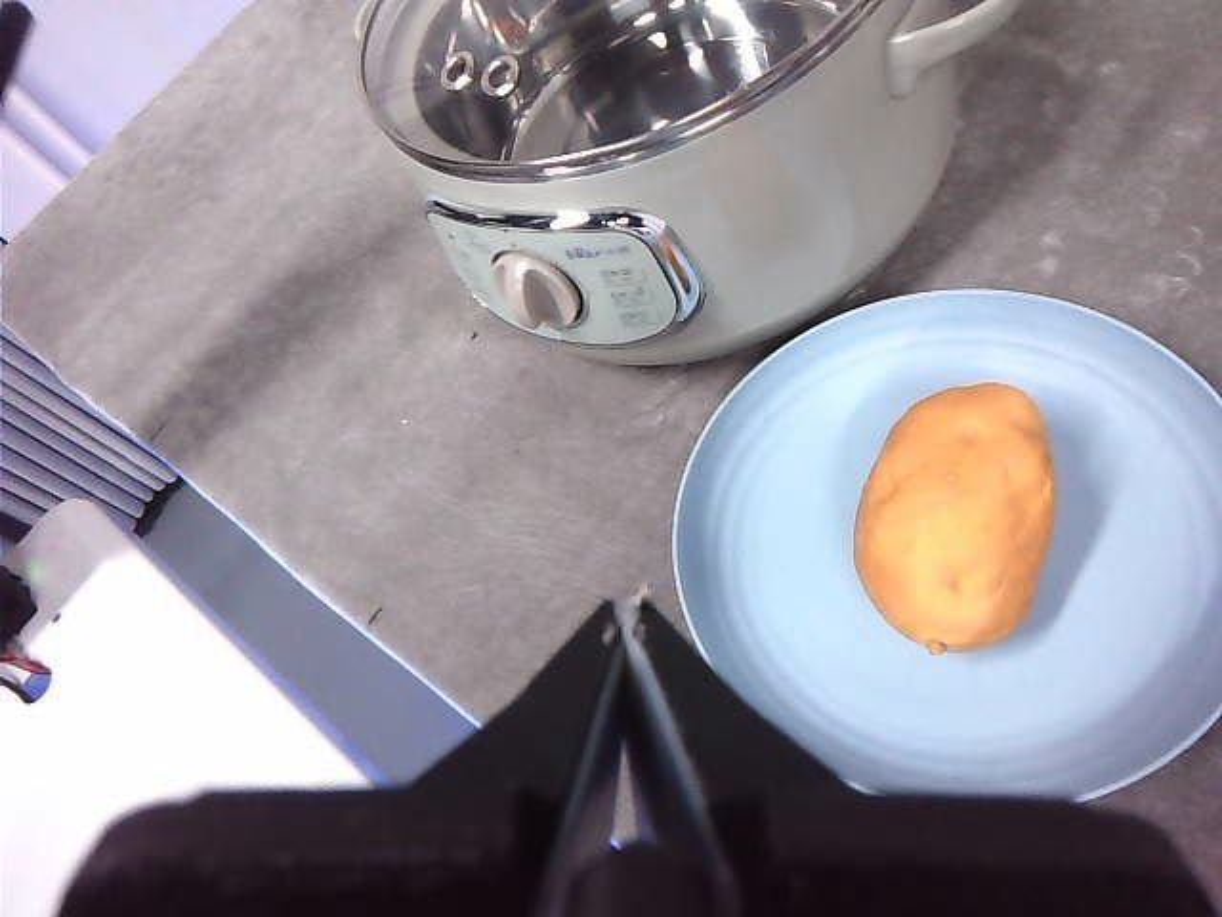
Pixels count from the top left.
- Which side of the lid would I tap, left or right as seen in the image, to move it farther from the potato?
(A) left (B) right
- (B)
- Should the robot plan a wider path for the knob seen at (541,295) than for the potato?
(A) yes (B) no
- (B)
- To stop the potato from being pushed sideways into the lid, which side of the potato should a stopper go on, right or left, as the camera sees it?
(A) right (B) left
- (B)
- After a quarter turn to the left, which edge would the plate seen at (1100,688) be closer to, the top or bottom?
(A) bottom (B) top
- (B)
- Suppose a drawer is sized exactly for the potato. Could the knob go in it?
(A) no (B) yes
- (B)
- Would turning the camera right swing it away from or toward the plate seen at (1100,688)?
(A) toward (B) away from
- (A)
